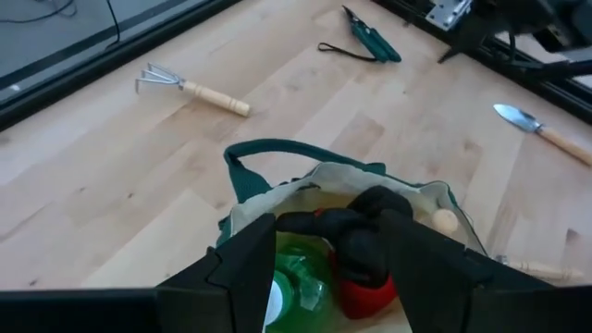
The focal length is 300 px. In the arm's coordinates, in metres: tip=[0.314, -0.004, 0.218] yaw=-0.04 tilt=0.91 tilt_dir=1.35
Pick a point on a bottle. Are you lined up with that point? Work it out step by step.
Bottle: pixel (301, 305)
Spot straight below the gripper: (280, 276)
Gap right in the picture ≈ 0.020 m
Gap up in the picture ≈ -0.013 m
Picture right, in the arm's axes = (cos(yaw), sin(yaw)) = (cos(-0.04), sin(-0.04)) = (0.999, -0.040)
Picture up, in the arm's axes = (-sin(yaw), cos(yaw)) = (0.040, 0.999)
Move = gap right × picture right + gap up × picture up = 0.020 × (0.999, -0.040) + (-0.013) × (0.040, 0.999) = (0.019, -0.014) m
New position = tip + move = (0.314, -0.004) + (0.019, -0.014) = (0.333, -0.018) m
Length of the move = √(0.019² + (-0.014)²) = 0.024 m
Lined up (within 0.02 m)? 0.024 ≥ 0.02, so no
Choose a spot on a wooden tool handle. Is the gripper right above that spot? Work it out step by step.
Wooden tool handle: pixel (220, 100)
Spot straight below the gripper: (280, 276)
Gap right in the picture ≈ -0.069 m
Gap up in the picture ≈ 0.247 m
Picture right, in the arm's axes = (cos(yaw), sin(yaw)) = (cos(-0.04), sin(-0.04)) = (0.999, -0.040)
Picture up, in the arm's axes = (-sin(yaw), cos(yaw)) = (0.040, 0.999)
Move = gap right × picture right + gap up × picture up = -0.069 × (0.999, -0.040) + 0.247 × (0.040, 0.999) = (-0.059, 0.250) m
New position = tip + move = (0.314, -0.004) + (-0.059, 0.250) = (0.255, 0.246) m
Length of the move = √((-0.059)² + 0.250²) = 0.257 m
Lined up (within 0.02 m)? 0.257 ≥ 0.02, so no
